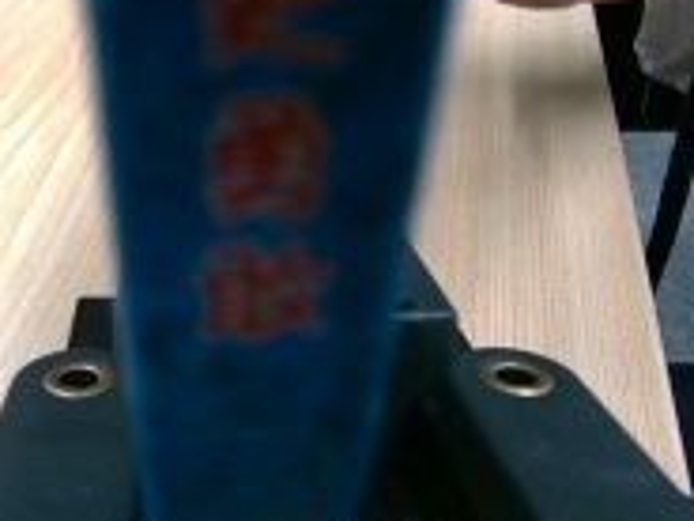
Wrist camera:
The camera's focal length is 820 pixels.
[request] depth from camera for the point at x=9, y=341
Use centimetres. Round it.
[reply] Approximately 24 cm.
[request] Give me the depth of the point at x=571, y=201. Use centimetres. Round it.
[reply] About 32 cm.
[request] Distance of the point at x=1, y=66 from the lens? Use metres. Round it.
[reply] Depth: 0.37 m.
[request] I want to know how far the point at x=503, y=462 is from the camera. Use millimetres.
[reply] Close to 70 mm.
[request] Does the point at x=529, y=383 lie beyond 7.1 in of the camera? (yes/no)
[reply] no
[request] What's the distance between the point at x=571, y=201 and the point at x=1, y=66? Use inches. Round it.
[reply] Estimated: 10 in.
